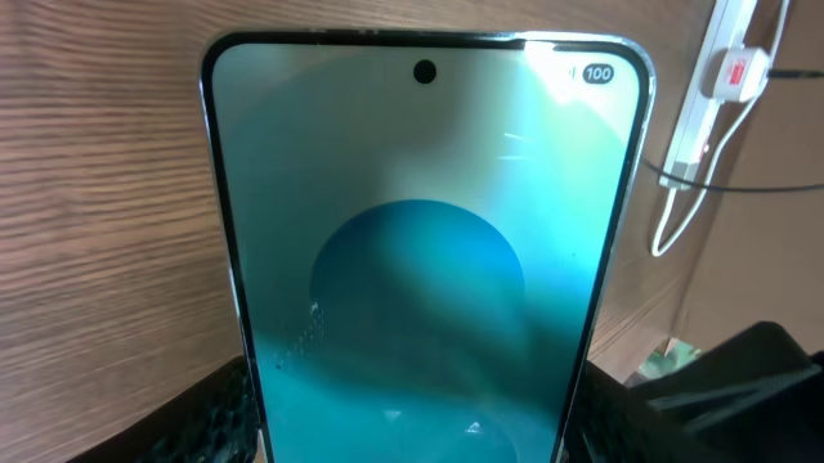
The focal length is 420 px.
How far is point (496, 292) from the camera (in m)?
0.077
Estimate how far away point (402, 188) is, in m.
0.070
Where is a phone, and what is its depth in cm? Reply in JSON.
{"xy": [425, 152], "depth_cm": 6.7}
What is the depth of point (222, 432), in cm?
7.7
